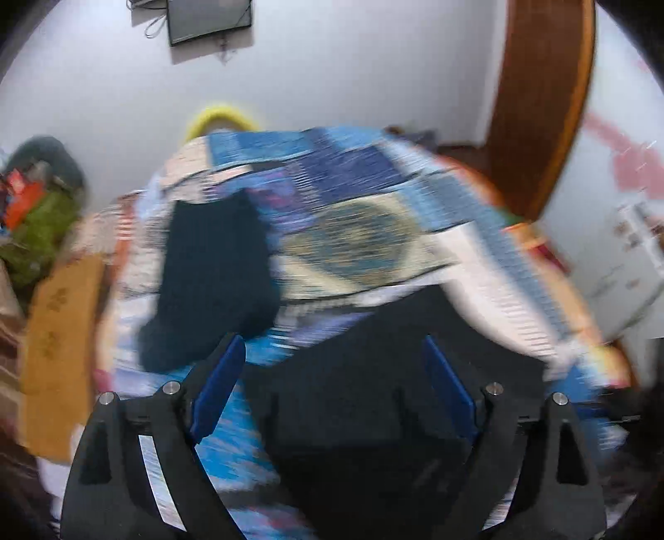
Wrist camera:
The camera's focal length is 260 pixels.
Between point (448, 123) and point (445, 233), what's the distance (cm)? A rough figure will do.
Best guess: 187 centimetres.
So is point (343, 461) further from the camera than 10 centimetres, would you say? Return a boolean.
True
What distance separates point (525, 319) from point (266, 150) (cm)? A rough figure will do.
They're about 64 centimetres apart.
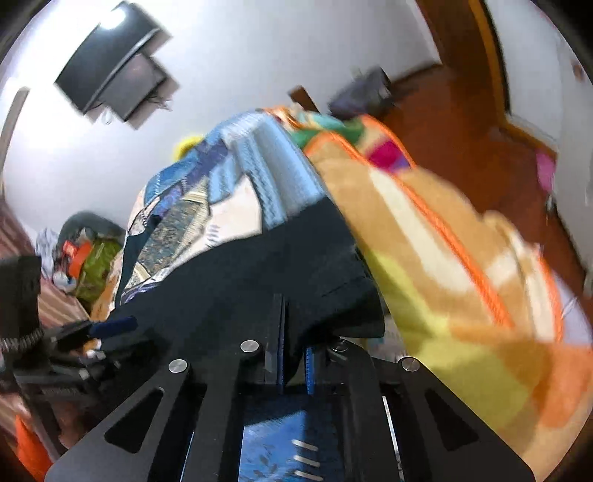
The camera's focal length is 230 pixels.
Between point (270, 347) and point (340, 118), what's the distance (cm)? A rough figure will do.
Best guess: 151 centimetres.
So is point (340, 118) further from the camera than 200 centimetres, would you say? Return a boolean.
False
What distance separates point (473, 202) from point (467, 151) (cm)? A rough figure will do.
They're about 33 centimetres apart.
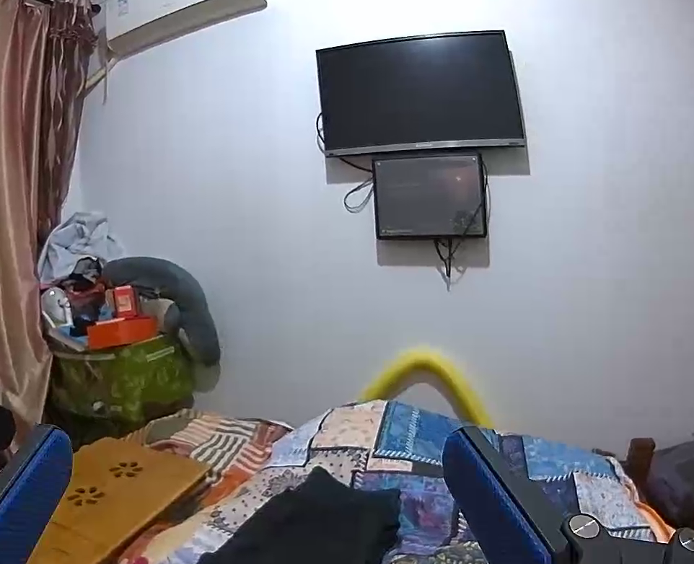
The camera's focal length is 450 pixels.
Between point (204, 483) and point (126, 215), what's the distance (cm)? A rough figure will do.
Best guess: 150 centimetres.
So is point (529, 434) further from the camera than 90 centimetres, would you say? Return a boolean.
True
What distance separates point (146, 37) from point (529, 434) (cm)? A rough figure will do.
They're about 248 centimetres apart.
